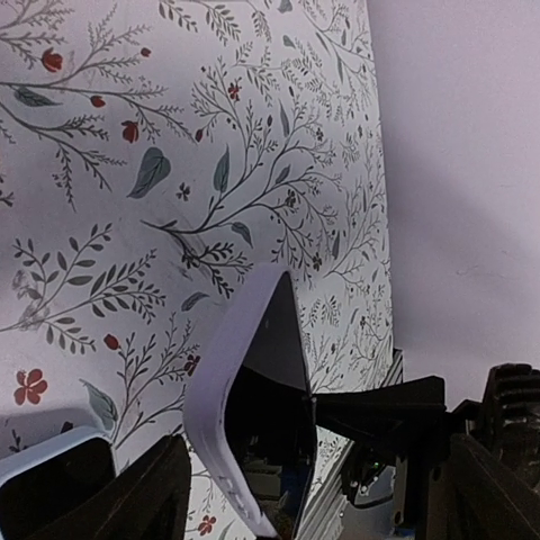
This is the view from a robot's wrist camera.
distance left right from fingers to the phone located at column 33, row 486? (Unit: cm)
10.8cm left, more or less.
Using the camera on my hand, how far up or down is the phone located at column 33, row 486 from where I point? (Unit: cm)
Looks like 3.3cm down.
